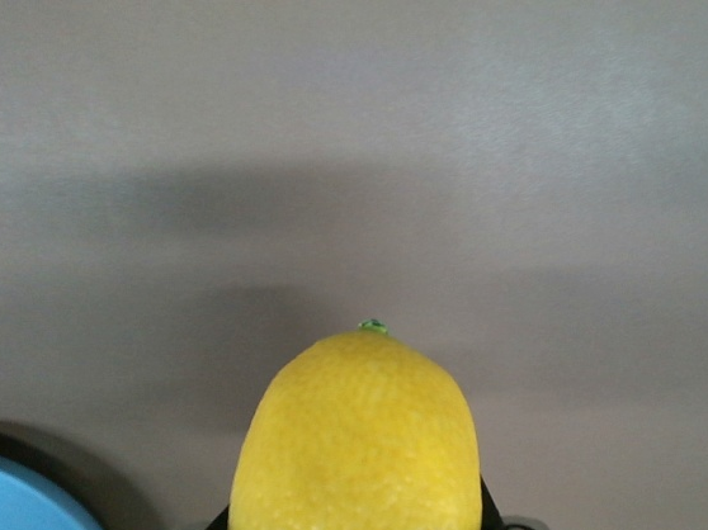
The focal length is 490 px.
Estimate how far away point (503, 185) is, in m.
0.23
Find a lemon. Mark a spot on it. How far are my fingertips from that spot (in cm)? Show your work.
Where the fingertips would meet: pixel (367, 485), depth ≈ 16.4 cm
Lemon: pixel (355, 510), depth ≈ 8.8 cm
Forward = object depth - fingertip depth = 8.8 - 16.4 = -7.6 cm
Right of the fingertips ≈ 0.3 cm
Down from the fingertips ≈ -2.3 cm
Total distance = sqrt(forward^2 + right^2 + down^2) = sqrt((-7.6)^2 + 0.3^2 + (-2.3)^2) = 7.9 cm
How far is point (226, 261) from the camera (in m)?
0.24
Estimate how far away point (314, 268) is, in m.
0.24
